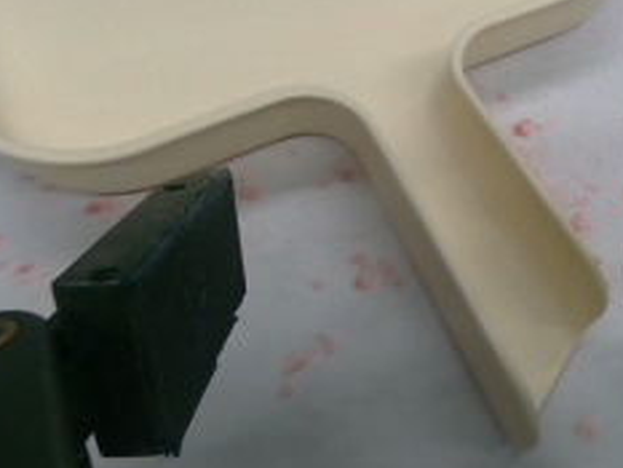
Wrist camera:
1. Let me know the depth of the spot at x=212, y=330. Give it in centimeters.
9.3 cm
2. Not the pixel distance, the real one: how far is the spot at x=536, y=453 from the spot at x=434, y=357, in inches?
1.1 in
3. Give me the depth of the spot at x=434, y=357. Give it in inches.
4.8 in
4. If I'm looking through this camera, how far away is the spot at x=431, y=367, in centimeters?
12.0 cm
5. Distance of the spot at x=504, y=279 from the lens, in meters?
0.119 m
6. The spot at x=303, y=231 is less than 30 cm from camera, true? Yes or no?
yes
